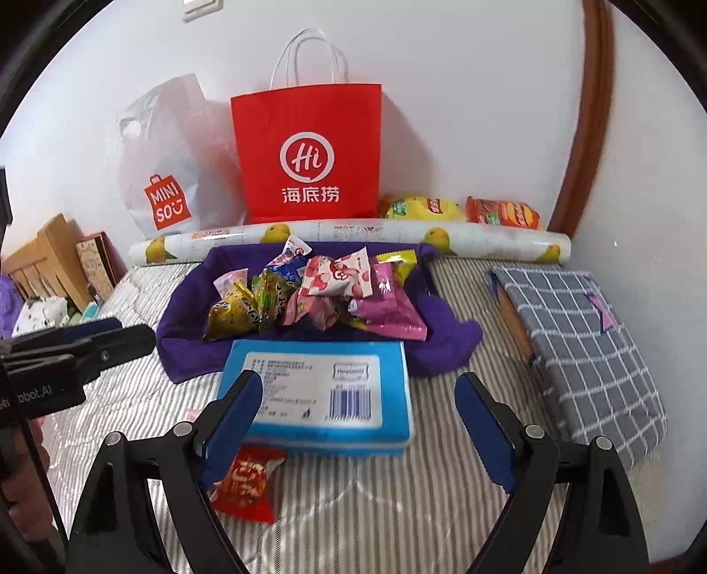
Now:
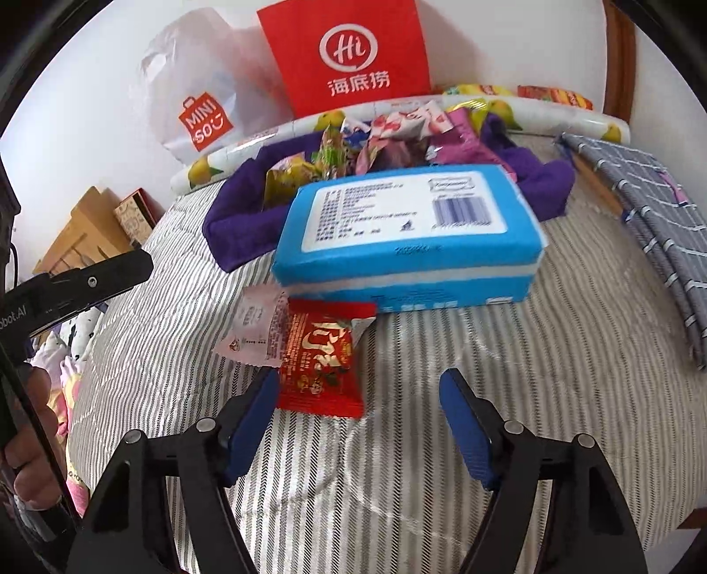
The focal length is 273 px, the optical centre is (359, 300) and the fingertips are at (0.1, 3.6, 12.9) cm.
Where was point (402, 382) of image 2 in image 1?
[301, 506]
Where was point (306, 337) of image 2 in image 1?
[235, 471]
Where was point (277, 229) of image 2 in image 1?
[215, 362]
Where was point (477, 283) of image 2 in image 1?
[360, 450]
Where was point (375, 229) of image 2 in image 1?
[283, 412]
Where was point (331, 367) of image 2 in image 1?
[251, 495]
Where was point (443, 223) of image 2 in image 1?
[333, 415]
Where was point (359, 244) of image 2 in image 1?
[271, 423]
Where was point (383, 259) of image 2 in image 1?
[287, 436]
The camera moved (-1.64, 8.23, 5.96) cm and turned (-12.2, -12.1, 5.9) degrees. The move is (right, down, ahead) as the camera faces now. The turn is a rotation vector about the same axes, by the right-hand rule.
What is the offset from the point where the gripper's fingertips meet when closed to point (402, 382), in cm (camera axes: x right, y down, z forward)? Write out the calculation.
Same point in image 1: (301, 506)
Lens distortion: too large to triangulate
Depth by eye ≈ 15.0 cm
Right of the camera ≈ 2.5 cm
Down from the camera ≈ 4.7 cm
From the fingertips = (right, down, depth) - fingertips = (2.5, 4.7, 15.0) - (0.1, 3.6, 12.9) = (2.4, 1.1, 2.1) cm
Between the fingers? no
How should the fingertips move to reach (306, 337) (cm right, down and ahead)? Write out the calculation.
Same point in image 1: (235, 471)
Lens distortion: too large to triangulate
Depth by eye ≈ 15.3 cm
Right of the camera = (x - centre x) · depth / focal length = (306 - 359) · 15.3 / 273 = -3.0 cm
Down from the camera = (y - centre y) · depth / focal length = (337 - 300) · 15.3 / 273 = 2.1 cm
From the fingertips = (right, down, depth) - fingertips = (-3.0, 2.1, 15.3) - (0.1, 3.6, 12.9) = (-3.1, -1.5, 2.4) cm
Between the fingers? no
